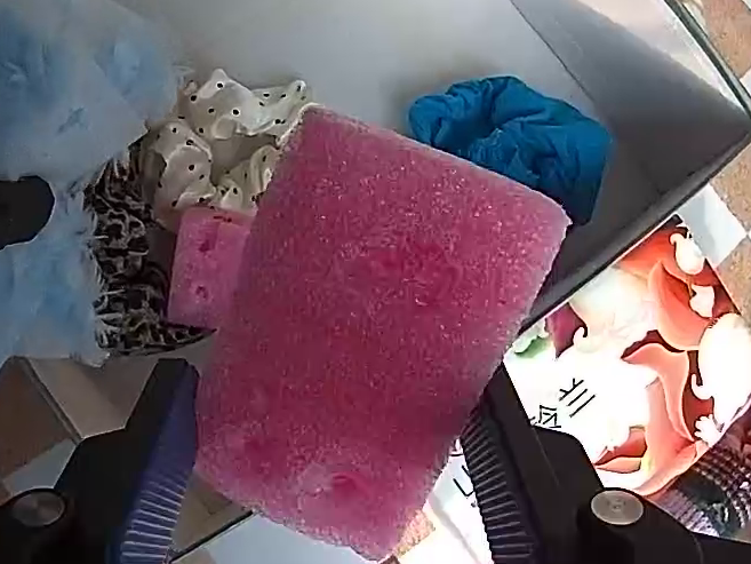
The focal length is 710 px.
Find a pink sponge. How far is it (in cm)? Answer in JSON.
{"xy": [383, 312], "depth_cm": 10.3}
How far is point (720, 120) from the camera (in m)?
0.276
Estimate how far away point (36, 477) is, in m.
0.282
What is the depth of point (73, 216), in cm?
20.3
